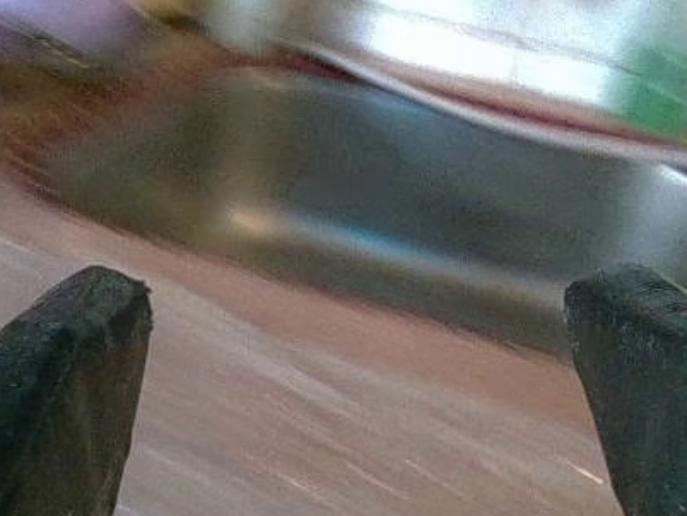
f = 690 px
Between the spot at pixel <212, 318> and the spot at pixel <621, 354>, the one more in the foreground is the spot at pixel <621, 354>.
Between the spot at pixel <489, 397> and the spot at pixel <342, 4>, the one more in the foreground is the spot at pixel <489, 397>.
Between the spot at pixel <378, 438> and the spot at pixel <139, 315>, the one more in the foreground is the spot at pixel <139, 315>.
By my estimate, the spot at pixel <366, 89> is 533 mm from the camera.
